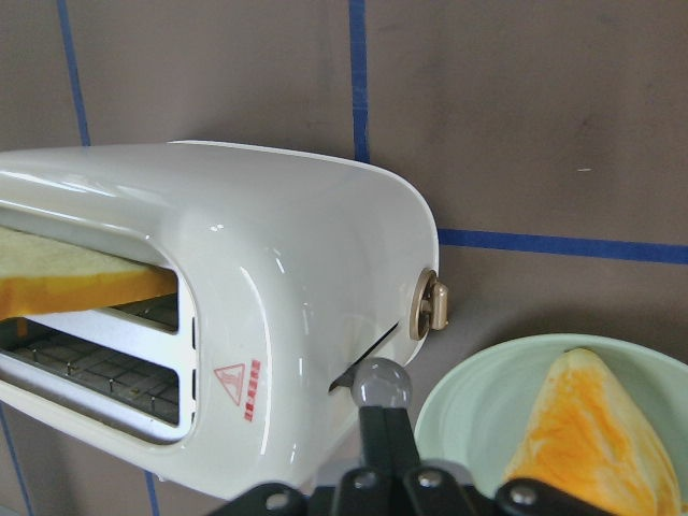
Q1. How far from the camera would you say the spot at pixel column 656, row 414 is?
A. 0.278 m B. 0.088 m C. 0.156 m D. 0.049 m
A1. A.

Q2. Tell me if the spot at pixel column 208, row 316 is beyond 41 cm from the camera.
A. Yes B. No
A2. B.

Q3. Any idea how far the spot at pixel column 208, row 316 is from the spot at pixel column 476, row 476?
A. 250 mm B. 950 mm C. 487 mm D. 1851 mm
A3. A.

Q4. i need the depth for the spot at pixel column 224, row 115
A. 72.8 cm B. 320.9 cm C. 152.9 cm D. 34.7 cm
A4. D.

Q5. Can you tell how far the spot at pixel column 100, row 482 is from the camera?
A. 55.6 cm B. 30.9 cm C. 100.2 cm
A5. A.

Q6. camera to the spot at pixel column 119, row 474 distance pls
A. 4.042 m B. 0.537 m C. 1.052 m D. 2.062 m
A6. B.

